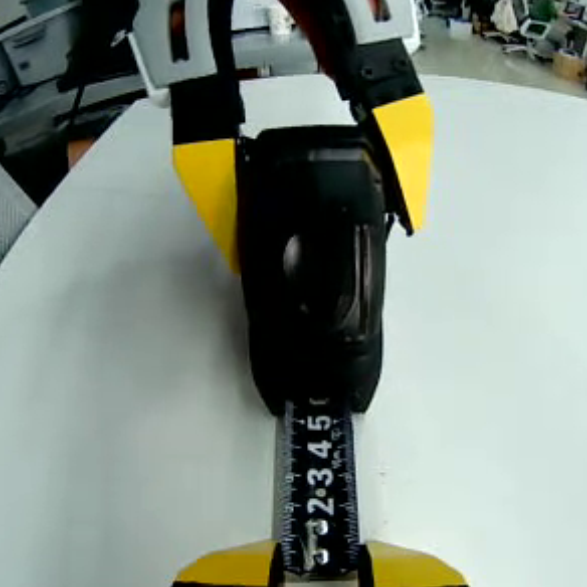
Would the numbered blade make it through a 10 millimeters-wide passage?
no
